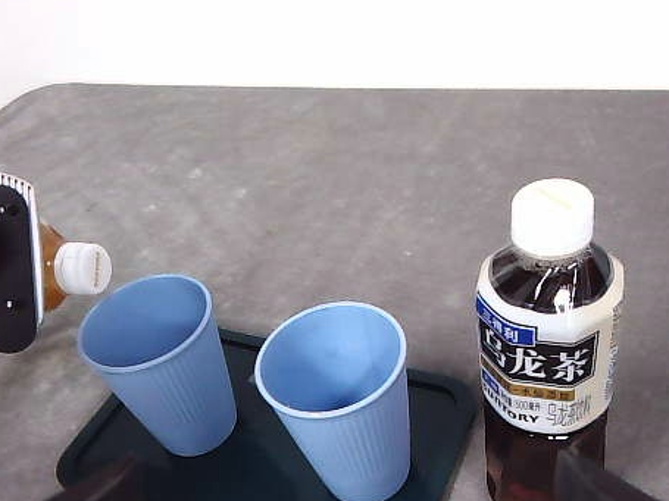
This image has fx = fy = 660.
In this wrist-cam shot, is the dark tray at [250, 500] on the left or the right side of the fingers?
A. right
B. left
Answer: B
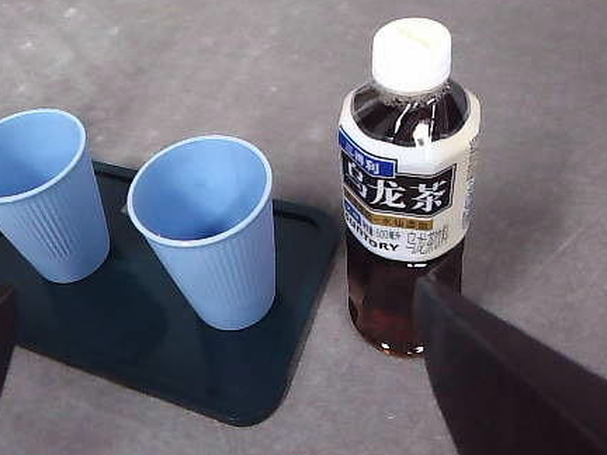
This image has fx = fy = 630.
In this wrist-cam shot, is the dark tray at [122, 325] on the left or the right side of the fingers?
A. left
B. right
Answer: A
